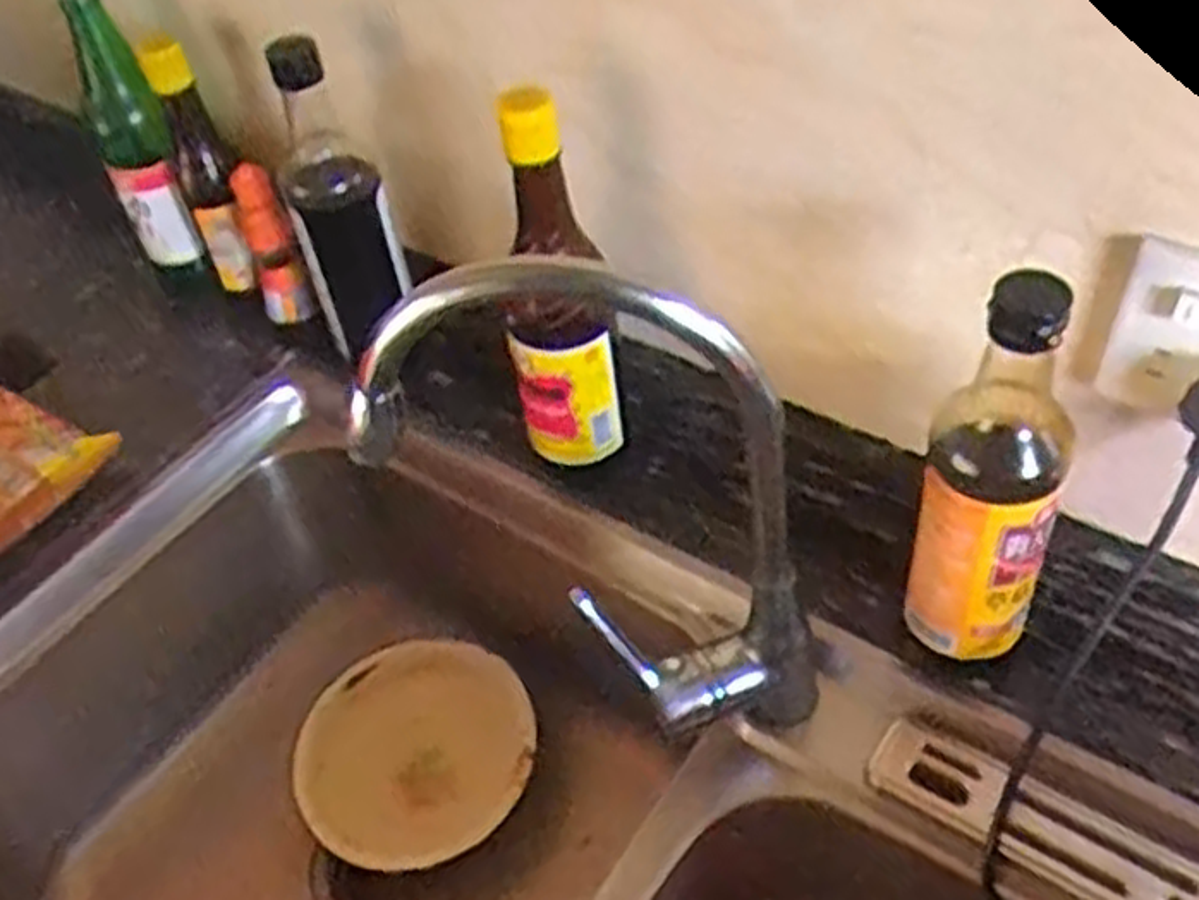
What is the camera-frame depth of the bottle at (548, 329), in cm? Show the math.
Opposite edges: (524, 85), (580, 466)
Real size parallel to the image plane ≈ 22.0 cm
Size in pixels = sqrt((580 - 524)^2 + (466 - 85)^2) = 385 px
Focal length ≈ 1140 px
Distance from the camera = focal length * real size / size in pixels = 1140 * 22.0 / 385 = 65.1 cm
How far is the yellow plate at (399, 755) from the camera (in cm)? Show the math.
Opposite edges: (291, 755), (535, 755)
Real size parallel to the image plane ≈ 17.3 cm
Size in pixels = 535 - 291 = 244 px
Distance from the camera = focal length * real size / size in pixels = 1140 * 17.3 / 244 = 80.8 cm
